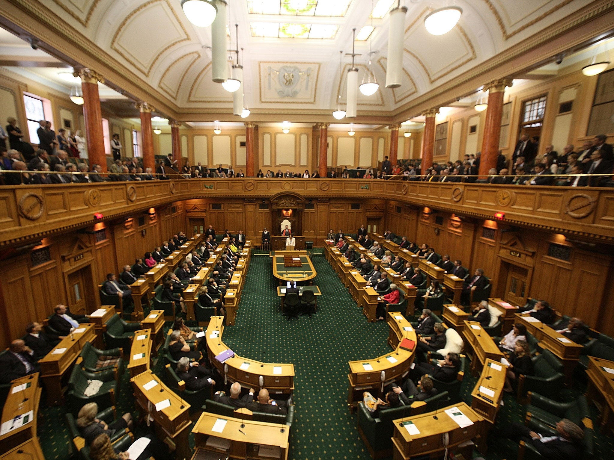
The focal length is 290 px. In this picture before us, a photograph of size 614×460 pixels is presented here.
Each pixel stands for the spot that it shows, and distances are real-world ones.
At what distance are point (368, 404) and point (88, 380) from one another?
543 cm

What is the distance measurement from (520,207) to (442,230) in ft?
15.8

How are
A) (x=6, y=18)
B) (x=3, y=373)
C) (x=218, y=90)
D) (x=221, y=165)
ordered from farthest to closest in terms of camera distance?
(x=221, y=165) → (x=218, y=90) → (x=6, y=18) → (x=3, y=373)

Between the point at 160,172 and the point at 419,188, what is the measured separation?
14068 mm

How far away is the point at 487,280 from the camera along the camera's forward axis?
9766 millimetres

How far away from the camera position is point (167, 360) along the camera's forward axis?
20.7ft

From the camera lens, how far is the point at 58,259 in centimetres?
756

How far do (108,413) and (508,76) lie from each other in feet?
45.5

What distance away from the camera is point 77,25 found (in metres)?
8.05

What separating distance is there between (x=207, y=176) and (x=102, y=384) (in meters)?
14.2

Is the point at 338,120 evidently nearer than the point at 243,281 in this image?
No

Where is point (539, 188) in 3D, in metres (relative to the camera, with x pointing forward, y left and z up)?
(7.29, -5.92, 1.07)

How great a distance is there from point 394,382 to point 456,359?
131 cm

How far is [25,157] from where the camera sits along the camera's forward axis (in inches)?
311

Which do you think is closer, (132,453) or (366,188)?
(132,453)

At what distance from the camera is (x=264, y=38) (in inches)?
559

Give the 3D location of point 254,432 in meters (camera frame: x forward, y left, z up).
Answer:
(4.25, 0.78, -3.01)

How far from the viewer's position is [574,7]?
23.4 feet

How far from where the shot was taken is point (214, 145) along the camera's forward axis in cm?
2130

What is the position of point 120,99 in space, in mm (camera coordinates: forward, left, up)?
(13852, 9051, 6336)

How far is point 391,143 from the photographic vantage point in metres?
18.7

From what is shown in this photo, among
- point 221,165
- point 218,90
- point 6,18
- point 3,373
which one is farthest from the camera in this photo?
point 221,165

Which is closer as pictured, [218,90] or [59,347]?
[59,347]
